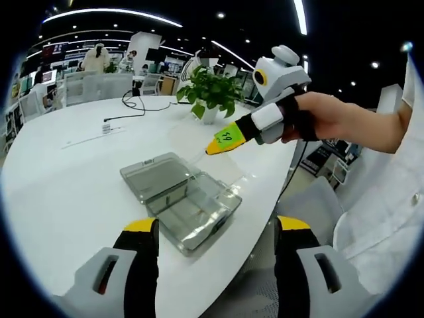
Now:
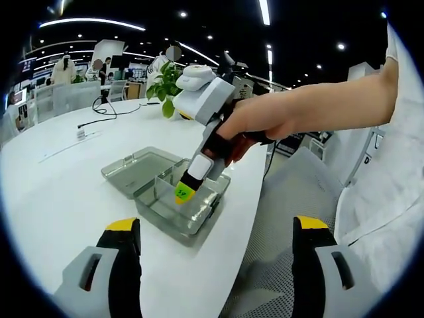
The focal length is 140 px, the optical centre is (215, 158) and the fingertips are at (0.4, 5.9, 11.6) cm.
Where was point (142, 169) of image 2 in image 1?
[160, 175]
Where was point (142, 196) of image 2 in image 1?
[153, 203]
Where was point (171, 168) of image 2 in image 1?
[187, 180]
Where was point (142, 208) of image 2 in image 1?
[151, 215]
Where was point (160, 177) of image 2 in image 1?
[176, 186]
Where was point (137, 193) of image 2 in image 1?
[150, 200]
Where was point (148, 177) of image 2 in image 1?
[165, 185]
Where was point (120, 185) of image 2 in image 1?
[136, 189]
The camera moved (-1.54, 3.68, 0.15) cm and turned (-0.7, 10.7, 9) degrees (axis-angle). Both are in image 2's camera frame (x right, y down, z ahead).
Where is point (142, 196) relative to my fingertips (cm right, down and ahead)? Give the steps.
In image 1: (153, 203)
Lens distortion: too large to triangulate
Depth ≈ 21.2 cm
Right of the camera ≈ -12.5 cm
Down from the camera ≈ 6.6 cm
From the fingertips = (right, down, depth) - fingertips = (-12.5, 6.6, 21.2) - (0.4, 5.9, 11.6) = (-12.9, 0.7, 9.6) cm
Is that point where the fingertips would close? no
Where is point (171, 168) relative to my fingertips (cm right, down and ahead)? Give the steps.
In image 1: (187, 180)
Lens distortion: small
Without the rotation = (187, 180) rotated by (0.7, -10.7, -9) degrees = (163, 186)
Shift in y = 186 - 168 = 18 px
Pixels from centre = 186 - 158 = 28 px
Depth = (focal length × move down - pixels from centre × move ahead) / shift = (140 × 3.68 - 28 × 0.15) / 18 = (515.2 - 4.2) / 18 = 511 / 18 = 28.4 cm
Right of the camera ≈ -9.1 cm
Down from the camera ≈ 2.2 cm
From the fingertips = (right, down, depth) - fingertips = (-9.1, 2.2, 28.4) - (0.4, 5.9, 11.6) = (-9.5, -3.7, 16.8) cm
Is that point where the fingertips would close? no
